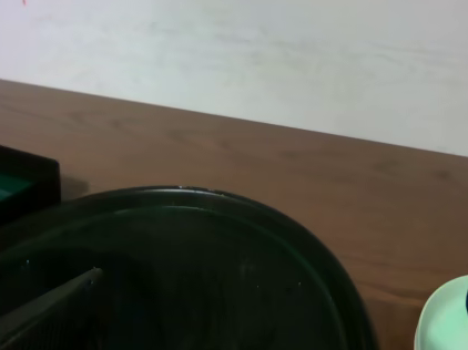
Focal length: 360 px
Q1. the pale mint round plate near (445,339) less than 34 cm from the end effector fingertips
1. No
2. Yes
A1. 2

